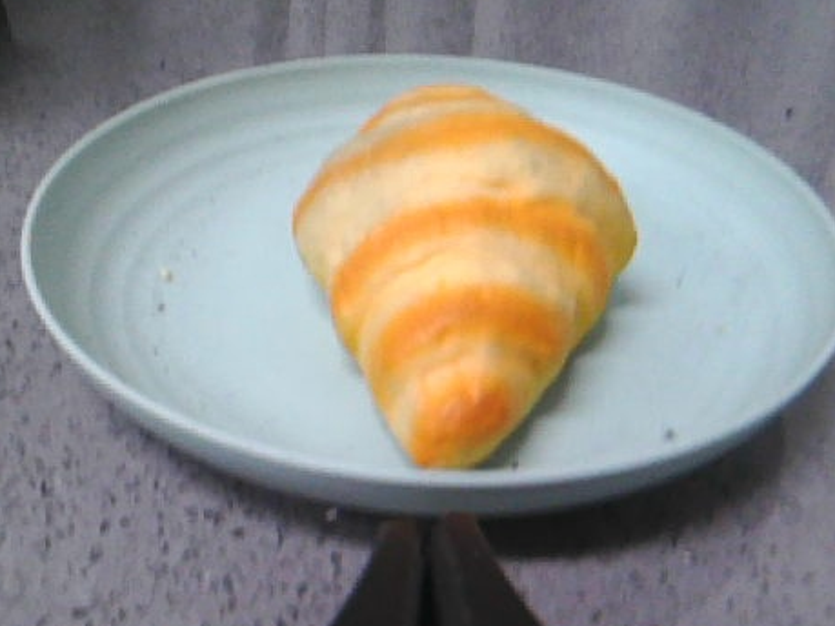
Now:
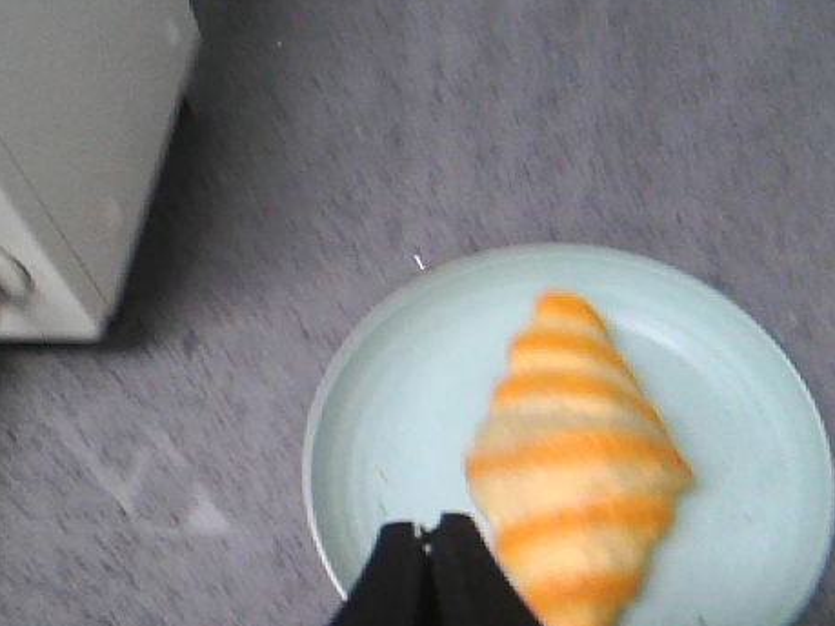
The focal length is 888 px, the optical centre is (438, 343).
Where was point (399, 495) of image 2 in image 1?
[189, 291]
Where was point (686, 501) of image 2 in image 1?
[629, 312]
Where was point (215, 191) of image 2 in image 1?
[8, 53]
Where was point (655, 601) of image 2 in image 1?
[590, 405]
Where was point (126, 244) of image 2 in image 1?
out of view
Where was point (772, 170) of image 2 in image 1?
[692, 71]
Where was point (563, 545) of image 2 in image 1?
[442, 254]
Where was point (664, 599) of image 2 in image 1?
[604, 403]
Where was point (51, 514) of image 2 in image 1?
out of view
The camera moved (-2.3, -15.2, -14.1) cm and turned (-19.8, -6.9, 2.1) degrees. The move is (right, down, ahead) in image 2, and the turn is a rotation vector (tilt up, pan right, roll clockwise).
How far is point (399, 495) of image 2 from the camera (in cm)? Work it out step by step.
Match in image 1: (189, 291)
Lens distortion: small
Without the rotation = (189, 291) rotated by (19.8, 6.9, -2.1) degrees = (279, -23)
Disparity in y = -23 - 495 = -518 px
Pixels from centre = -23 - 343 = -366 px
Depth = (focal length * move down - pixels from centre * move ahead) / disparity = (888 * (-15.2) - (-366) * (-14.1)) / (-518) = (-13497.6 - 5160.6) / (-518) = -18658.2 / (-518) = 36.0 cm
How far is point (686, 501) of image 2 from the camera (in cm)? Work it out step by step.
Match in image 1: (629, 312)
Lens distortion: small
Without the rotation = (629, 312) rotated by (19.8, 6.9, -2.1) degrees = (758, -30)
Disparity in y = -30 - 501 = -531 px
Pixels from centre = -30 - 343 = -373 px
Depth = (focal length * move down - pixels from centre * move ahead) / disparity = (888 * (-15.2) - (-373) * (-14.1)) / (-531) = (-13497.6 - 5259.3) / (-531) = -18756.9 / (-531) = 35.3 cm
